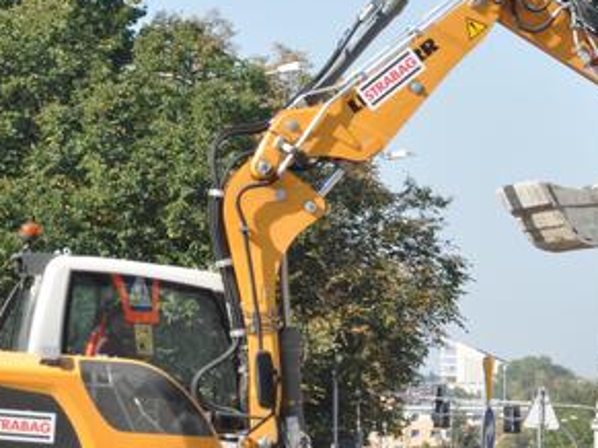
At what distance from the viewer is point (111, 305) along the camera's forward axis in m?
19.4

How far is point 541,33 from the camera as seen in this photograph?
21.6 metres

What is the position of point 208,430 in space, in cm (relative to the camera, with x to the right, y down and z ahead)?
(-61, 140, 1877)

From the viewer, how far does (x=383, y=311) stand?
62.7 metres

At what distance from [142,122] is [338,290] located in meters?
6.69

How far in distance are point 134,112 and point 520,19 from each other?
1509 inches

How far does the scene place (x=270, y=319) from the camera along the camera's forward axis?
64.5 feet

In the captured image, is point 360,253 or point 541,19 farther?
point 360,253

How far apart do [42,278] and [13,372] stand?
3.68 ft

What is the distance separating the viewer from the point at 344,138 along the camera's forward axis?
20616 mm

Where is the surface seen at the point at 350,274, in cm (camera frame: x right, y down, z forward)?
(116, 114, 6313)

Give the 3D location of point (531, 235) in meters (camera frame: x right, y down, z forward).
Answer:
(1.63, 0.08, 19.62)

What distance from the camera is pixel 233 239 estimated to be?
65.3ft

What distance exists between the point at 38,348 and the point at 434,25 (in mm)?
4367

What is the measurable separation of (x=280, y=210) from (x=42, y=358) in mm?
2445

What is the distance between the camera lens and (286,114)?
2046cm

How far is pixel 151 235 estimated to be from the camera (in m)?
57.2

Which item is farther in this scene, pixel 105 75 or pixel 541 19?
pixel 105 75

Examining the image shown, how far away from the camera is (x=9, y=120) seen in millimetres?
60292

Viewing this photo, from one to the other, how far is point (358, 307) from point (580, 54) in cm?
4093

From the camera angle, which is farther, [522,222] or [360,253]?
[360,253]
